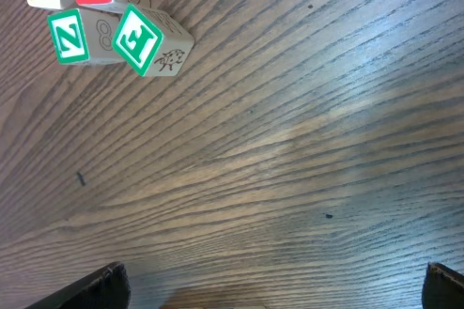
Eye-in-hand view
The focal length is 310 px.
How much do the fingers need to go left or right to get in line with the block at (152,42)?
6.9 centimeters to the left, approximately.
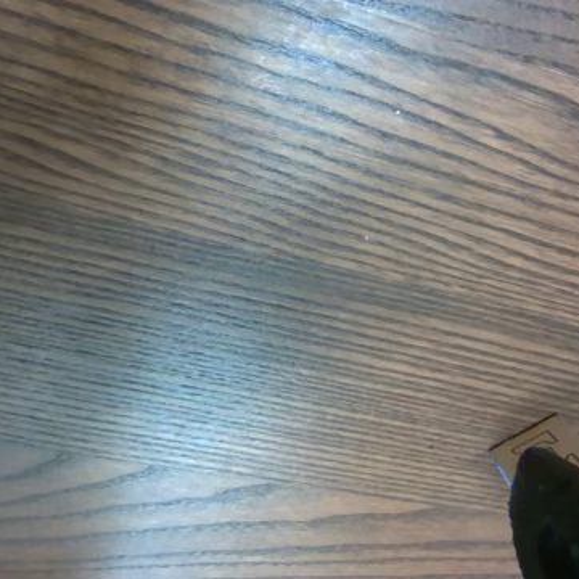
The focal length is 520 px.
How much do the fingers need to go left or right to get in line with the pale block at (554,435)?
12.2 centimeters to the right, approximately.
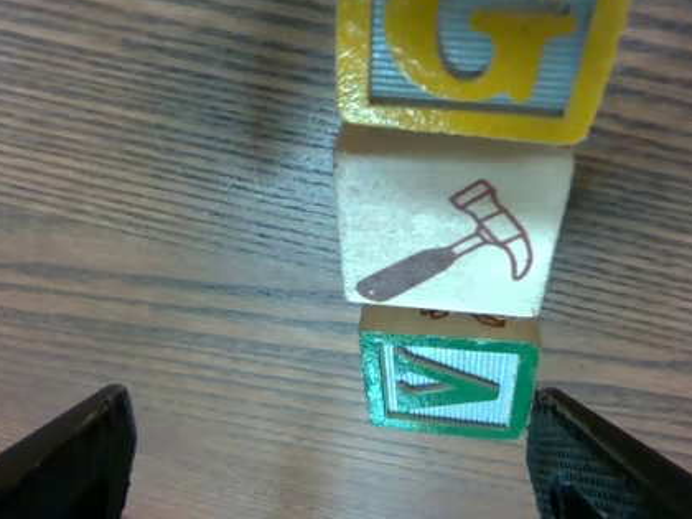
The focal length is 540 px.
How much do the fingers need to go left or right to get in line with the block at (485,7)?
1.6 centimeters to the right, approximately.
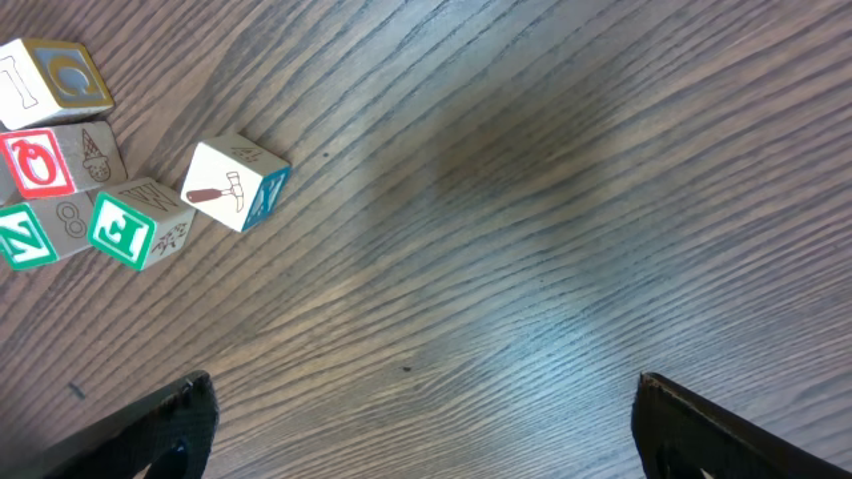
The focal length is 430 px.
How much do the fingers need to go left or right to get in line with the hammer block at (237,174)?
7.7 centimeters to the left, approximately.
